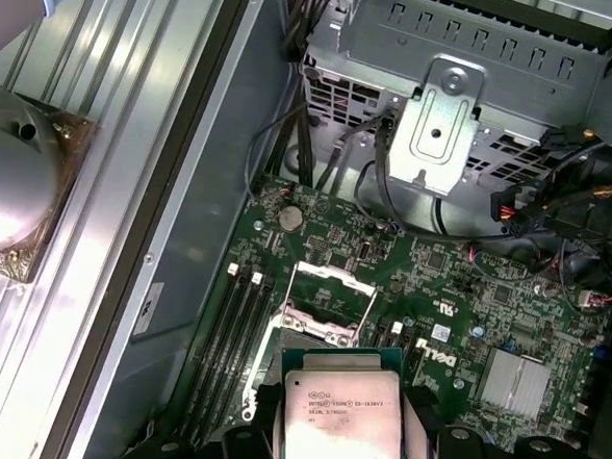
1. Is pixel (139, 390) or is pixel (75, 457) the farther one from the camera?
It's pixel (139, 390).
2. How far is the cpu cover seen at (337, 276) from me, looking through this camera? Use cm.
33.4 centimeters.
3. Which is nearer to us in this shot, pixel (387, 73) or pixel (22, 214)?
Pixel (387, 73) is closer to the camera.
